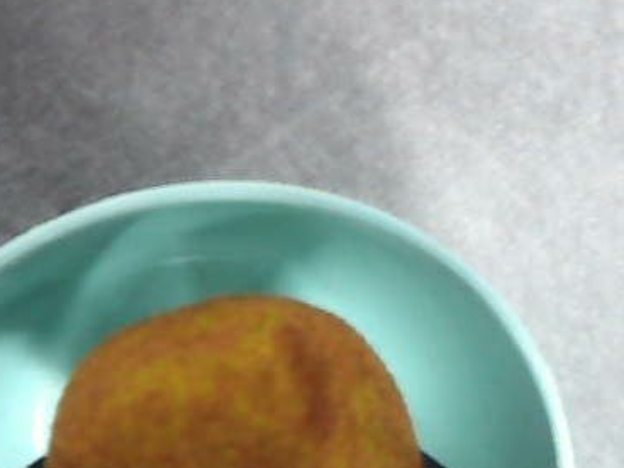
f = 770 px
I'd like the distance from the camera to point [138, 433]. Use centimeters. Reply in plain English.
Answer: Somewhere near 8.7 cm.
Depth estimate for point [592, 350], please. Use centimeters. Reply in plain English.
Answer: The camera is 19.9 cm from point [592, 350].
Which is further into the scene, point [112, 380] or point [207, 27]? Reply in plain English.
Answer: The more distant is point [207, 27].
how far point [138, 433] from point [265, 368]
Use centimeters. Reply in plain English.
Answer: About 1.7 cm apart.
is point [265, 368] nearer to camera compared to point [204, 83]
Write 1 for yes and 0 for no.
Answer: 1
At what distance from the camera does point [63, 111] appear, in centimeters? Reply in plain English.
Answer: About 16.2 cm from the camera.
